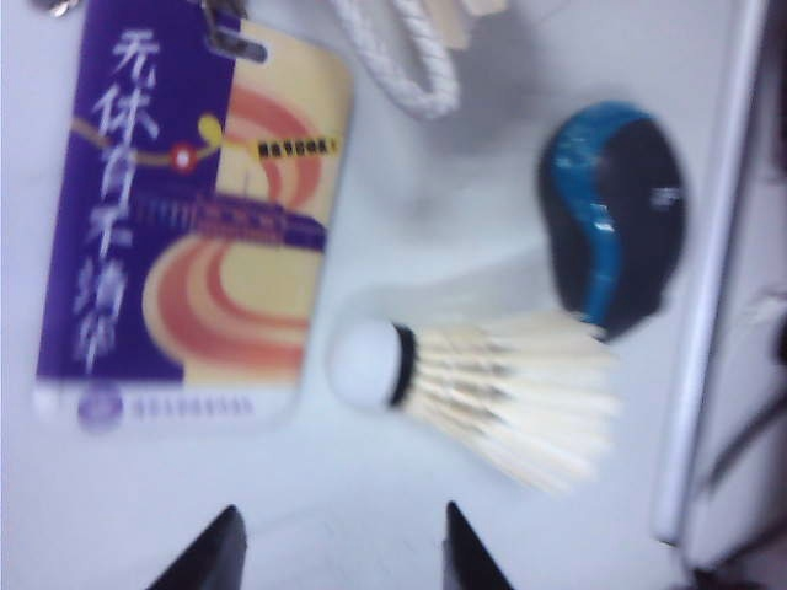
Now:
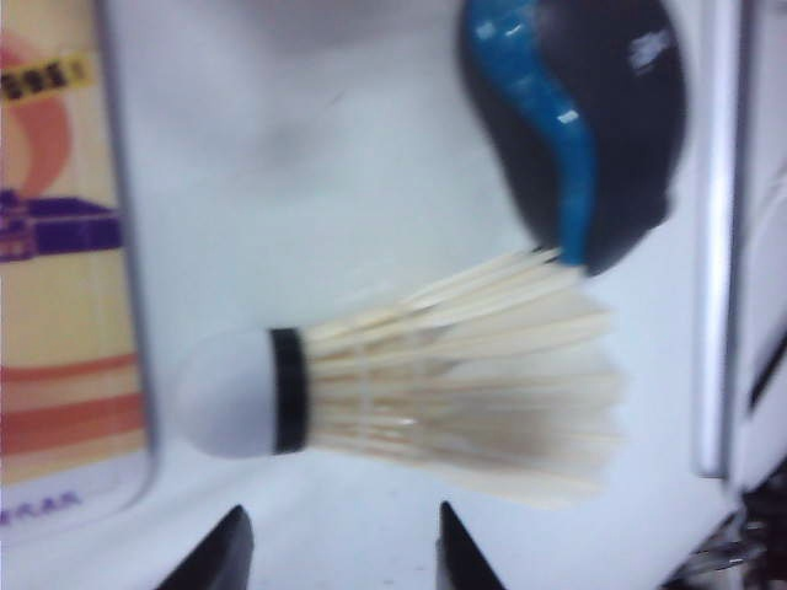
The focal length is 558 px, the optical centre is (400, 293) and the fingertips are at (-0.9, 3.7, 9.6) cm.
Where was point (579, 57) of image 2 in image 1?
[619, 192]
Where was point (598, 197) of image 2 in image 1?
[616, 286]
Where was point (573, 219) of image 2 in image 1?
[597, 297]
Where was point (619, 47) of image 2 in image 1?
[645, 190]
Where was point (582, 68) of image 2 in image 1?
[619, 198]
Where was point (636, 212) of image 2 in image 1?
[638, 302]
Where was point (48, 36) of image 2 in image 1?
[325, 123]
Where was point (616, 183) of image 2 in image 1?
[629, 279]
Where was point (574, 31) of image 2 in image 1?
[619, 175]
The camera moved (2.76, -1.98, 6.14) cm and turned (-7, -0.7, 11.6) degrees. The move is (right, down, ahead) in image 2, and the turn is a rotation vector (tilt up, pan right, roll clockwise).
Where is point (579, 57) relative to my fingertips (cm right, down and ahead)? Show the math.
Same point in image 1: (619, 192)
Lens distortion: small
With the camera's turn undone = (619, 192) rotated by (7, 0.7, -11.6) degrees = (602, 74)
Disparity in x = 602 - 579 = 23 px
Pixels from centre = 602 - 400 = 202 px
Depth = (focal length × move right - pixels from centre × move ahead) / disparity = (558 × 2.76 - 202 × 6.14) / 23 = (1540.08 - 1240.28) / 23 = 299.8 / 23 = 13.0 cm
Right of the camera = (x - centre x) × depth / focal length = (579 - 400) × 13.0 / 558 = 4.2 cm
Down from the camera = (y - centre y) × depth / focal length = (57 - 293) × 13.0 / 558 = -5.5 cm
Offset = (right, down, depth) - fingertips = (4.2, -5.5, 13.0) - (-0.9, 3.7, 9.6) = (5.1, -9.2, 3.4) cm
If I closed now, would that point be between the fingertips? no
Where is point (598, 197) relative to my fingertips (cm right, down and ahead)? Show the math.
Same point in image 1: (616, 286)
Lens distortion: small
With the camera's turn undone = (616, 286) rotated by (7, 0.7, -11.6) degrees = (614, 173)
Disparity in y = 173 - 197 = -24 px
Pixels from centre = 173 - 293 = -120 px
Depth = (focal length × move down - pixels from centre × move ahead) / disparity = (558 × (-1.98) - (-120) × 6.14) / (-24) = (-1104.84 - (-736.8)) / (-24) = -368.04 / (-24) = 15.3 cm
Right of the camera = (x - centre x) × depth / focal length = (598 - 400) × 15.3 / 558 = 5.4 cm
Down from the camera = (y - centre y) × depth / focal length = (197 - 293) × 15.3 / 558 = -2.6 cm
Offset = (right, down, depth) - fingertips = (5.4, -2.6, 15.3) - (-0.9, 3.7, 9.6) = (6.3, -6.3, 5.7) cm
If I closed now, would that point be between the fingertips? no
